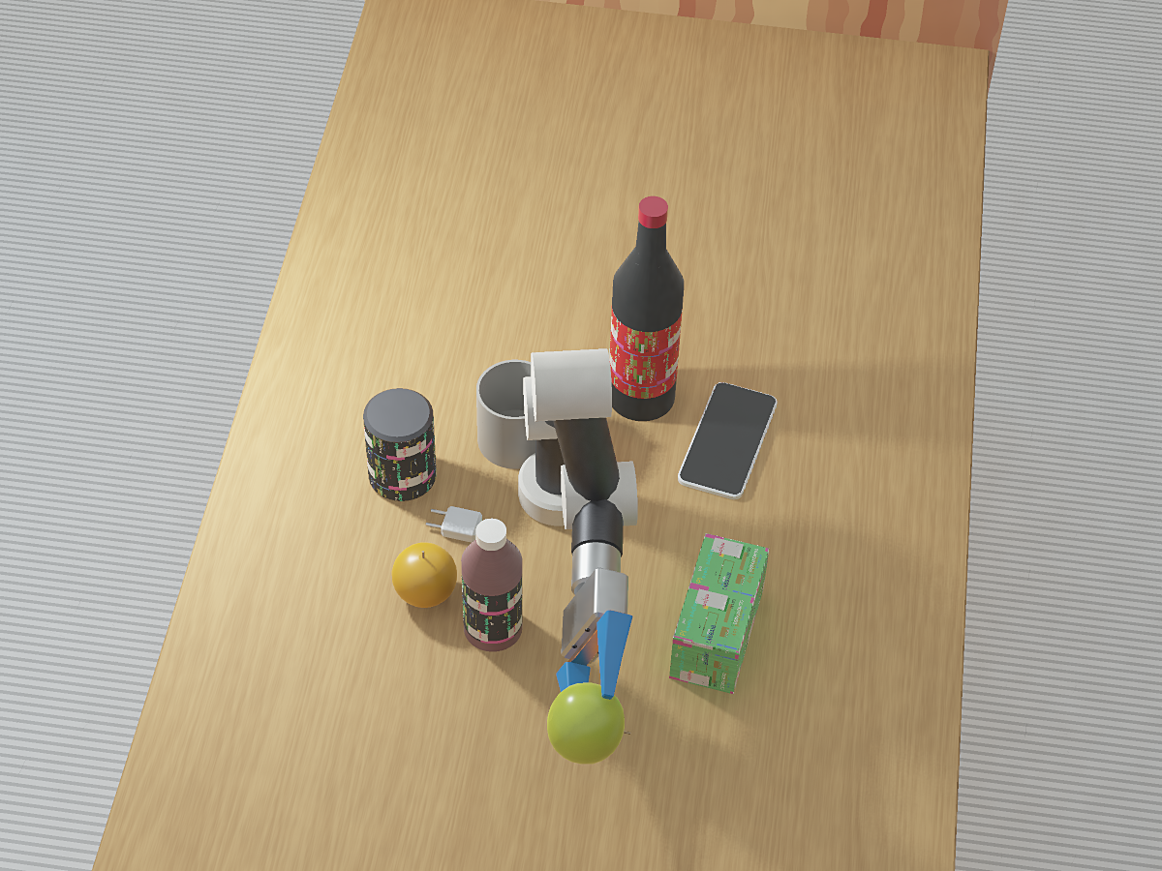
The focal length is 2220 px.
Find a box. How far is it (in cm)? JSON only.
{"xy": [718, 614], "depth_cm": 223.3}
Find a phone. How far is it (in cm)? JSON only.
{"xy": [727, 440], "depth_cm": 246.0}
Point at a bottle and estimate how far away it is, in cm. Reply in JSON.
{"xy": [646, 321], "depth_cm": 235.6}
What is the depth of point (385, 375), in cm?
252.0
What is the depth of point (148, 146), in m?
3.73
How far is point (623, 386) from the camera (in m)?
2.45
